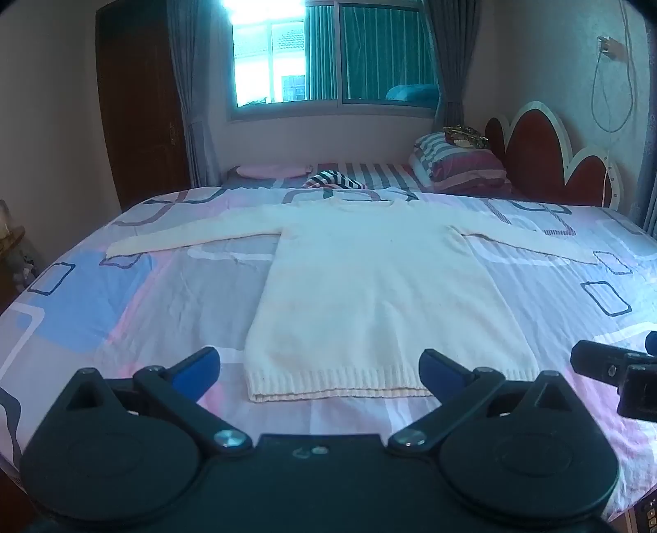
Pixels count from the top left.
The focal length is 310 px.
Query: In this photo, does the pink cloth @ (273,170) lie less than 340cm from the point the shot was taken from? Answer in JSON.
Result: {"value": true}
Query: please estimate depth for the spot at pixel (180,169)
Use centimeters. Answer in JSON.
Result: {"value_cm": 215.9}
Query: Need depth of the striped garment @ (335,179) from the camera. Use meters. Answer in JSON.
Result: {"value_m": 1.263}
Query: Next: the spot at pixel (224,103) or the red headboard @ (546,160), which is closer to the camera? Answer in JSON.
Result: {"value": "red headboard @ (546,160)"}
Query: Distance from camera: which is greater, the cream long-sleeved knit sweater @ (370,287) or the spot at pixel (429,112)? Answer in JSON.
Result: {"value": "spot at pixel (429,112)"}
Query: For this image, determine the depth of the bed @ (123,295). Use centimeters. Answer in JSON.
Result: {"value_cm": 42.3}
